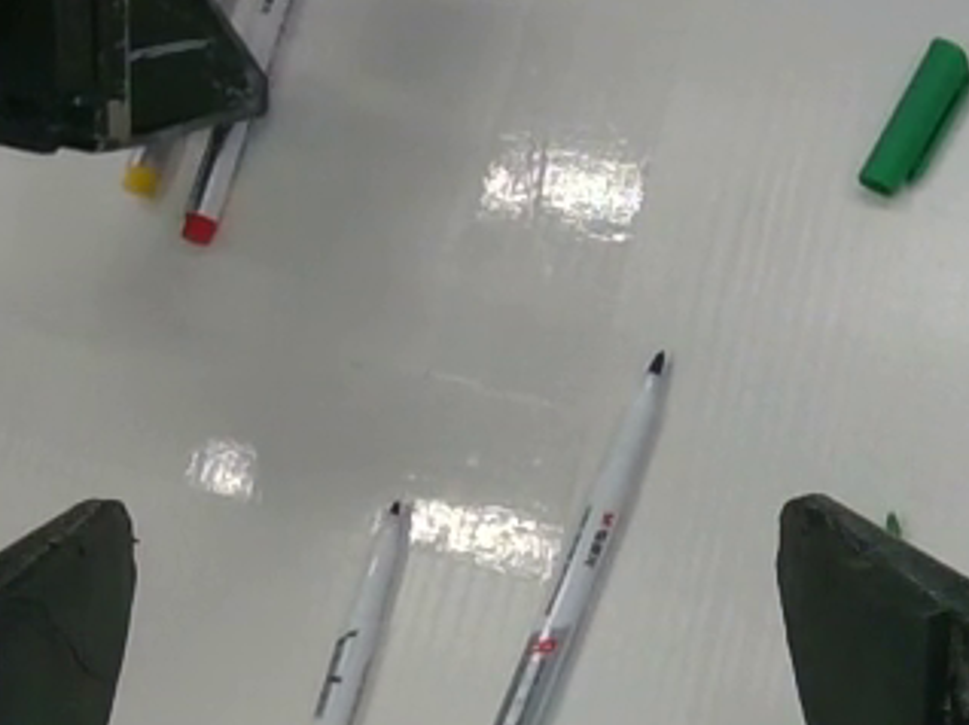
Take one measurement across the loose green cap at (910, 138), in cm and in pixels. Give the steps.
Physical size ≈ 4.3 cm
Opposite edges: (880, 194), (960, 47)
Size in pixels = √((960 − 880)² + (194 − 47)²) = 167 px
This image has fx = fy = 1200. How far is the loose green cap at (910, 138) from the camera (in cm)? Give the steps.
Distance = focal length × physical size / size in pixels = 1200 × 4.3 / 167 = 30.9 cm
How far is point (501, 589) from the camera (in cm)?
32.2
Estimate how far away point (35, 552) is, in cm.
12.2
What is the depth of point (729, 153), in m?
0.329
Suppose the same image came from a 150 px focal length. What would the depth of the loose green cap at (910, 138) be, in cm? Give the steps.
Distance = focal length × physical size / size in pixels = 150 × 4.3 / 167 = 3.9 cm
